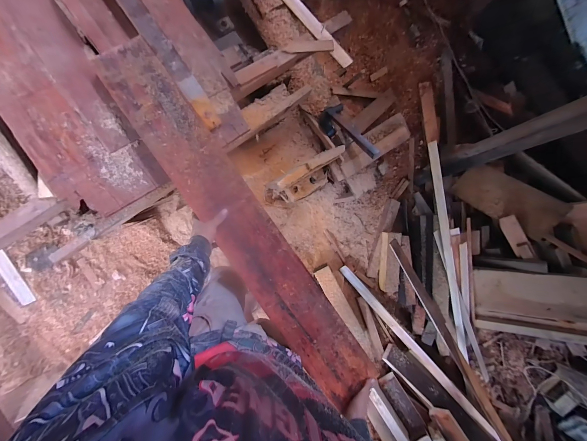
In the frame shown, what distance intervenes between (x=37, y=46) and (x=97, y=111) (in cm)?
24.4

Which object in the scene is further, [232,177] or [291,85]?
[291,85]

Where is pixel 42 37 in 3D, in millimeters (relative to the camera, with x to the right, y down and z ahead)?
(-696, -506, 693)

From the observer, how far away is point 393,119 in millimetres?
1075

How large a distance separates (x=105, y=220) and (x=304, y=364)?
720 millimetres

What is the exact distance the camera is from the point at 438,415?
1.277 meters

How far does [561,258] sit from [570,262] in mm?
40

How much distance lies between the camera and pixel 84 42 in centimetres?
70.4

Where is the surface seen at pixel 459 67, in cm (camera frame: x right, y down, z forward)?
(90.3, -83.2, 136.4)

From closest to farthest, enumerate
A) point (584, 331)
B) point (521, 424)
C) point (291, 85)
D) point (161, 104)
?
point (161, 104), point (291, 85), point (584, 331), point (521, 424)

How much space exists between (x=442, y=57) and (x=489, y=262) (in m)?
1.130

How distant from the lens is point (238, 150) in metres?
1.029

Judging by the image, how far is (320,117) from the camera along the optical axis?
1022 millimetres

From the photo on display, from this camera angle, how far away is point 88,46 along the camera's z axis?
2.313 feet

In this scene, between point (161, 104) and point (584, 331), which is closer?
point (161, 104)

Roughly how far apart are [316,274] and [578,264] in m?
1.198

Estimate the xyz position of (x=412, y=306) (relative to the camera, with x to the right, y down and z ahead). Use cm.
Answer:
(65.2, 47.2, 137.0)

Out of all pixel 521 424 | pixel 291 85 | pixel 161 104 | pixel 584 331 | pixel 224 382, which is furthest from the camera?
pixel 521 424

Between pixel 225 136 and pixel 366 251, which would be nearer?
pixel 225 136

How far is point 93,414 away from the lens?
7.03 inches

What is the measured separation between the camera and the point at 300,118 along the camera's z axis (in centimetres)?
107.4

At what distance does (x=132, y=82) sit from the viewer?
660 millimetres

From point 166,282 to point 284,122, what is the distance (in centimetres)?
84.3
